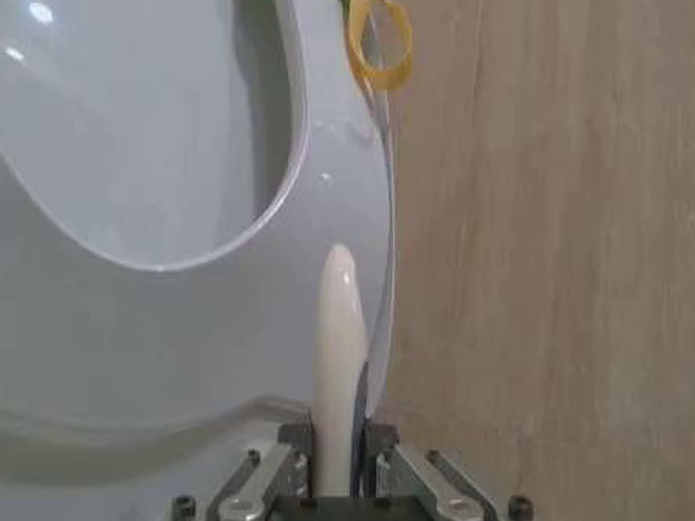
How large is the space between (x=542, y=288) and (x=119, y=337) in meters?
0.47

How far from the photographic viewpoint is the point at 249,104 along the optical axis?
0.38m

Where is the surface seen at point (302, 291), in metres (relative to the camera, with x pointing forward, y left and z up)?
(0.303, 0.028, -0.014)

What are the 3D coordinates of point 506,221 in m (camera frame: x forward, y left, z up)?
(0.625, -0.194, 0.035)

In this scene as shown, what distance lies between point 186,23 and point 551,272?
0.43m

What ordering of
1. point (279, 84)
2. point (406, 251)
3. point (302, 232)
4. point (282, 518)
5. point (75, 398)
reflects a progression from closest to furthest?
point (282, 518) < point (75, 398) < point (302, 232) < point (279, 84) < point (406, 251)

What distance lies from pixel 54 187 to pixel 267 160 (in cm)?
14.7

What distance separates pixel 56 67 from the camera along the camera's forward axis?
0.933 ft

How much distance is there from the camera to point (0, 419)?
217 mm

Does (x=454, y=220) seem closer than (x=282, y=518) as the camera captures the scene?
No

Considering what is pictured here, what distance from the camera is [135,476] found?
270 millimetres

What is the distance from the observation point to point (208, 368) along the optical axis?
27.6 centimetres

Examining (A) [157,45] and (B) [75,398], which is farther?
(A) [157,45]

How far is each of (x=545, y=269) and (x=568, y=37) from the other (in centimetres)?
22.5

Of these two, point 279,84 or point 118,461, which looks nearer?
point 118,461

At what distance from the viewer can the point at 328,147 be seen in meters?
0.33

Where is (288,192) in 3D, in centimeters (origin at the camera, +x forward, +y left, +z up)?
(29.8, 3.5, 3.0)

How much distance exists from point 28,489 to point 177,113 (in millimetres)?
195

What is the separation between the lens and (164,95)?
334 mm

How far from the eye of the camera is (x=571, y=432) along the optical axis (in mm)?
522

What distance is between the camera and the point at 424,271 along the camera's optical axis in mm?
679

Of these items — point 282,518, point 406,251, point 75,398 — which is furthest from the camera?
point 406,251

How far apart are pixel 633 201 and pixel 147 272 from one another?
500mm
